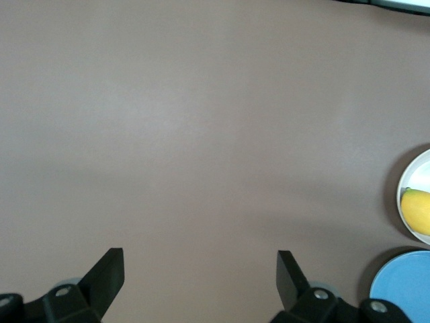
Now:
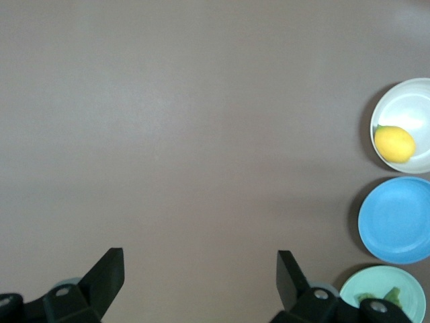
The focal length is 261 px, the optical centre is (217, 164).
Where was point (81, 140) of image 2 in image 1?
[77, 151]
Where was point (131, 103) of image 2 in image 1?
[137, 120]
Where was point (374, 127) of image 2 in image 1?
[402, 189]
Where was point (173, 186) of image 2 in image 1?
[168, 217]
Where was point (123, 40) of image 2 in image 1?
[139, 52]
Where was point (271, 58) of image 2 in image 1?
[297, 95]
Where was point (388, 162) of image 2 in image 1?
[414, 231]
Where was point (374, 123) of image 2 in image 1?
[403, 184]
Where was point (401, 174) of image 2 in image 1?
[427, 248]
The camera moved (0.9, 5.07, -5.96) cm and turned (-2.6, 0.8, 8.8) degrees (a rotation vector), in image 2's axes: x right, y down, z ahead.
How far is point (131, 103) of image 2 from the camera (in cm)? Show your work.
Match in image 1: (137, 120)
Lens distortion: small
Without the rotation = (137, 120) rotated by (2.6, -0.8, -8.8) degrees = (126, 121)
Shift in y = 121 - 103 = 18 px
Pixels from centre = 121 - 164 = -43 px
Depth = (focal length * move down - pixels from centre * move ahead) / shift = (261 * 5.07 - (-43) * (-5.96)) / 18 = (1323.27 - 256.28) / 18 = 1066.99 / 18 = 59.3 cm
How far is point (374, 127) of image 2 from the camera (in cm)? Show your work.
Match in image 1: (402, 189)
Lens distortion: small
Without the rotation = (402, 189) rotated by (2.6, -0.8, -8.8) degrees = (397, 149)
Shift in x = 397 - 374 = 23 px
Pixels from centre = 397 - 217 = 180 px
Depth = (focal length * move right - pixels from centre * move ahead) / shift = (261 * 0.9 - 180 * (-5.96)) / 23 = (234.9 - (-1072.8)) / 23 = 1307.7 / 23 = 56.9 cm
